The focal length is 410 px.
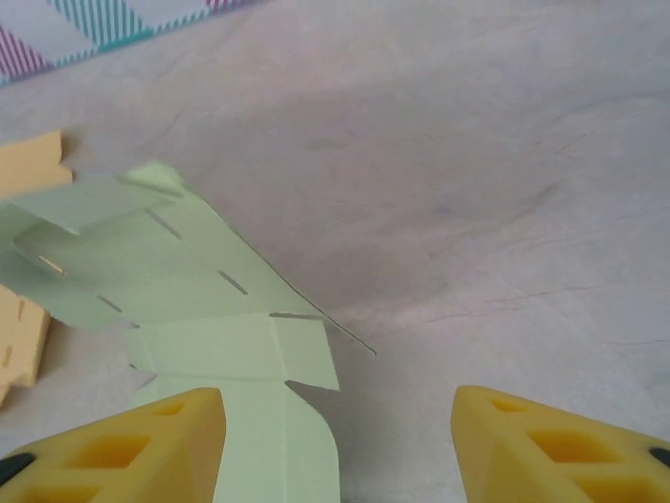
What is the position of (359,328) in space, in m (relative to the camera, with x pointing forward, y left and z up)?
(0.284, -0.020, -0.052)

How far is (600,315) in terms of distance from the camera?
0.775 ft

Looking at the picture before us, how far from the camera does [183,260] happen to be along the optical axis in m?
0.204

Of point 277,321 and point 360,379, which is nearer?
point 277,321

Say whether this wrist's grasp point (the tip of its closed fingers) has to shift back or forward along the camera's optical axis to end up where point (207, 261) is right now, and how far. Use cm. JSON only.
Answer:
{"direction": "forward", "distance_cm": 10.4}

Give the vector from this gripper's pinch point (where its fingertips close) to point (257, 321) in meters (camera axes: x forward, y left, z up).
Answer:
(0.134, 0.042, -0.002)

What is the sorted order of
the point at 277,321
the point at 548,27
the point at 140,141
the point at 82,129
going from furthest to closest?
1. the point at 82,129
2. the point at 140,141
3. the point at 548,27
4. the point at 277,321

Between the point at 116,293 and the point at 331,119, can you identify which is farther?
the point at 331,119

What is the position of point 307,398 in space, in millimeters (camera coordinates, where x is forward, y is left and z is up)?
(282, 16, -100)

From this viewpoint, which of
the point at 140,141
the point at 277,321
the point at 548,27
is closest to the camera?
the point at 277,321

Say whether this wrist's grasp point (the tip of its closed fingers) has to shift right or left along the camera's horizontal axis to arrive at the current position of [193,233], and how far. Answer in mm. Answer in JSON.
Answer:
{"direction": "left", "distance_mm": 62}

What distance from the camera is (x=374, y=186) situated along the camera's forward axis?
0.314m

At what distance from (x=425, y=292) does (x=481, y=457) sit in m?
0.203

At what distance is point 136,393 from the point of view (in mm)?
332

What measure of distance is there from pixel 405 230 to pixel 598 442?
0.766 ft

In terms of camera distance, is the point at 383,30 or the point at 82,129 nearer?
the point at 383,30

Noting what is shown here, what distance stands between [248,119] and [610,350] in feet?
1.085

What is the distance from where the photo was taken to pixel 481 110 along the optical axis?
30.2 centimetres

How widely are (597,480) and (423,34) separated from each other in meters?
0.358

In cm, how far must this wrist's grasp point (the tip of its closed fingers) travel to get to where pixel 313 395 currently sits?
19.9

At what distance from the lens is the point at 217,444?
90mm

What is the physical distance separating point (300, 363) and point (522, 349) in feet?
0.437

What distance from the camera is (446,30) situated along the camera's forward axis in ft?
1.095

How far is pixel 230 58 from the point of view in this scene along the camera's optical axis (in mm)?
416

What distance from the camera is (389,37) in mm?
352

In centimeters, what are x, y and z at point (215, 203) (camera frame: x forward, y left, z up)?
(36.4, 10.2, 4.4)

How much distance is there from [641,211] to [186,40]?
17.86 inches
